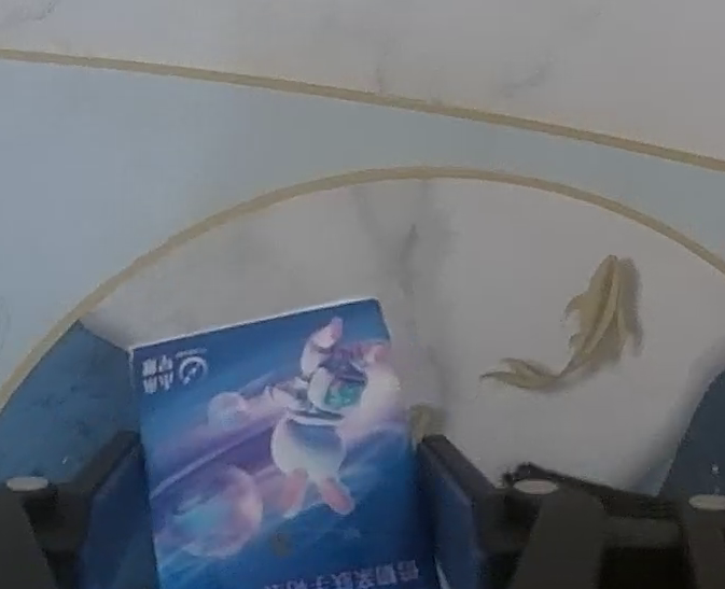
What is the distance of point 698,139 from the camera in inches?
9.22

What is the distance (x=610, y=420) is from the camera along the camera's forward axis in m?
0.192

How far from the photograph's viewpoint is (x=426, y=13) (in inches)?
9.70

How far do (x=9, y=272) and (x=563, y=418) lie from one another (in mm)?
145

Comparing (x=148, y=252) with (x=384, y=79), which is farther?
(x=384, y=79)

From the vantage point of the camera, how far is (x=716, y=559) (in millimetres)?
79

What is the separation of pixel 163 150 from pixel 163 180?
0.010m

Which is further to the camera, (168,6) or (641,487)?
(168,6)

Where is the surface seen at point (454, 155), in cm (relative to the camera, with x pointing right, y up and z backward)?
(2.6, 3.9, -22.2)

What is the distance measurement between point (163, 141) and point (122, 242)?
0.110 feet

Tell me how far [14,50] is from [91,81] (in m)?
0.031

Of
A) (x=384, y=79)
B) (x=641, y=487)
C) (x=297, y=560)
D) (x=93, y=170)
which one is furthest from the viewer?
(x=384, y=79)

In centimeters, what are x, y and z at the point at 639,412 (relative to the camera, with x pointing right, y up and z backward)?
(7.0, -3.0, -19.3)

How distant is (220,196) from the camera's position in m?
0.210

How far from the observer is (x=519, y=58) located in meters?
0.241

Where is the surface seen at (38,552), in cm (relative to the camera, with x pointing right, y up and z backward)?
(-3.5, -2.9, -7.9)

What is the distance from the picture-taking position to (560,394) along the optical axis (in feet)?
0.636

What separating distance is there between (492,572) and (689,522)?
0.027 m

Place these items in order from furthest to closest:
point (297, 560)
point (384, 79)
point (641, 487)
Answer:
1. point (384, 79)
2. point (641, 487)
3. point (297, 560)

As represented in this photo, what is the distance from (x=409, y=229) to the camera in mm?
211

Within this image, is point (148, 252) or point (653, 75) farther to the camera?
point (653, 75)

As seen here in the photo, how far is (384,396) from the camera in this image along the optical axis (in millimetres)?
139

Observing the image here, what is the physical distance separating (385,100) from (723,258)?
10.9 cm
